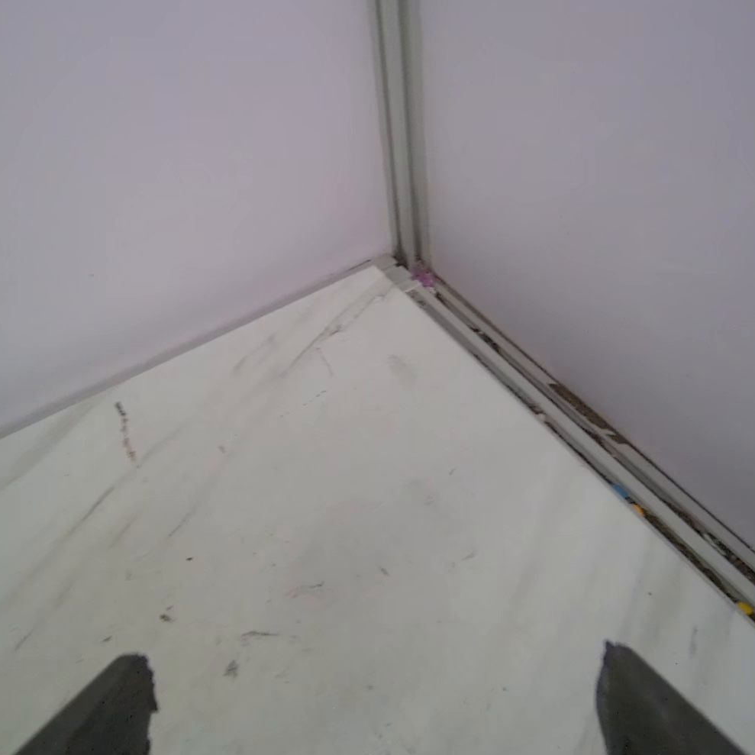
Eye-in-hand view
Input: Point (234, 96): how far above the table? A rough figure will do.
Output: 17 cm
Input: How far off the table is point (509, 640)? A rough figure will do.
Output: 0 cm
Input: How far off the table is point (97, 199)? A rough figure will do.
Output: 13 cm
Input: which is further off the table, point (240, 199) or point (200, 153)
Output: Point (200, 153)
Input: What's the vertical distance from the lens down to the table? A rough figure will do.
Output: 31 cm
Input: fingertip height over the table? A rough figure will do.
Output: 21 cm
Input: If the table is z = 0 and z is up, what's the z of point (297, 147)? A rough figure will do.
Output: 12 cm
